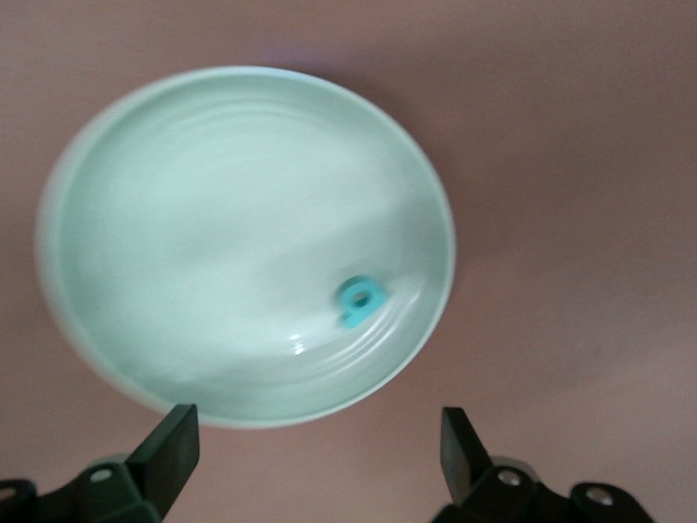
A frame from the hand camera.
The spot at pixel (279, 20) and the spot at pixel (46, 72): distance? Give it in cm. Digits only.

10.3

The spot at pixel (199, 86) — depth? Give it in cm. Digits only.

17.6

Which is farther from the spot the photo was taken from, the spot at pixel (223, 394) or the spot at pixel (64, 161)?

spot at pixel (223, 394)

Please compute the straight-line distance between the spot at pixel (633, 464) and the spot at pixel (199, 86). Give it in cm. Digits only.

45.3

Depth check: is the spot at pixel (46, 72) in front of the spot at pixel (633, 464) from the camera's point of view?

yes

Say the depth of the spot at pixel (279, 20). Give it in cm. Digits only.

18.4

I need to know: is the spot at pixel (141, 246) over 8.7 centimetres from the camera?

yes

